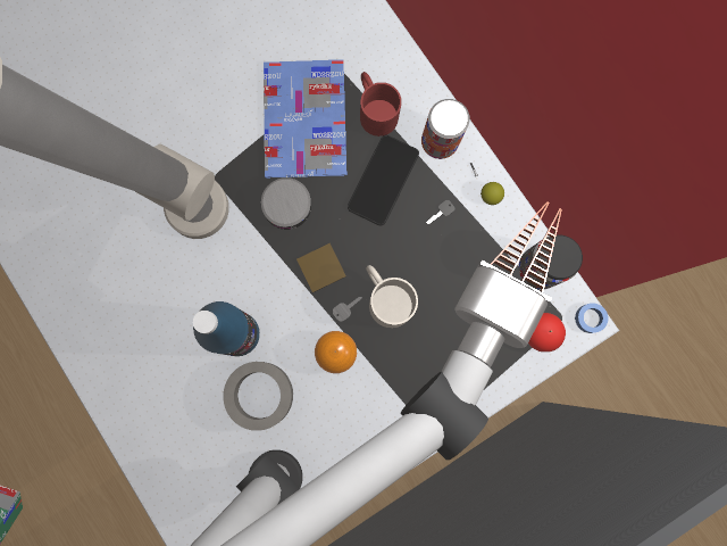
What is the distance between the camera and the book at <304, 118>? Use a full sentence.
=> The photo places the book at <304, 118> at a depth of 4.3 feet.
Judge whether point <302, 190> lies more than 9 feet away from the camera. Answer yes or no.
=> No.
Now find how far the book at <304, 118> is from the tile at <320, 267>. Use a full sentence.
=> From the tile at <320, 267> to the book at <304, 118> it is 0.9 feet.
